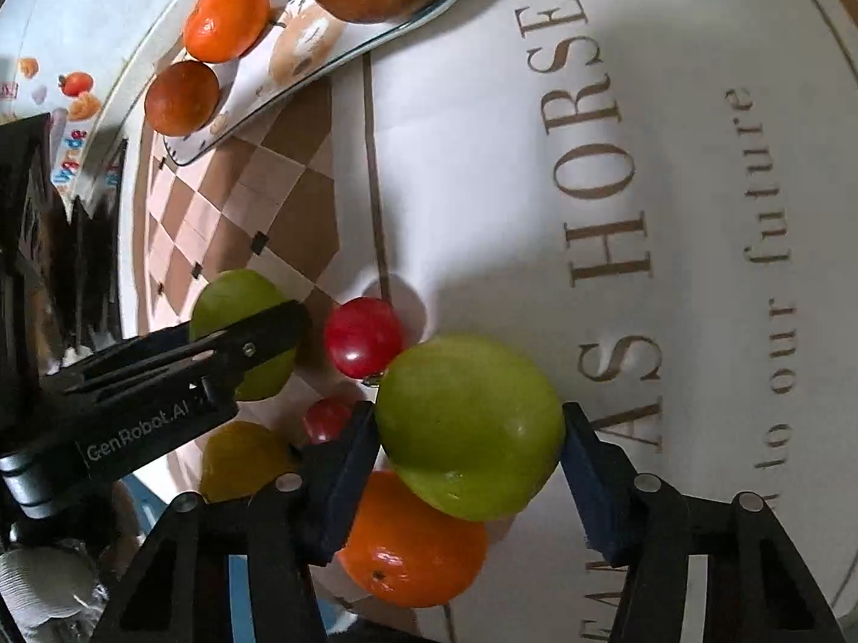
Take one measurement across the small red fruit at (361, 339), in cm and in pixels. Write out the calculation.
Physical size ≈ 3.1 cm
Edge pixels: (328, 356), (400, 320)
Apparent size = √((400 − 328)² + (356 − 320)²) = 80 px
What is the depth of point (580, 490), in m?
0.088
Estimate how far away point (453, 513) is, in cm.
9.7
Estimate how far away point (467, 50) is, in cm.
13.0
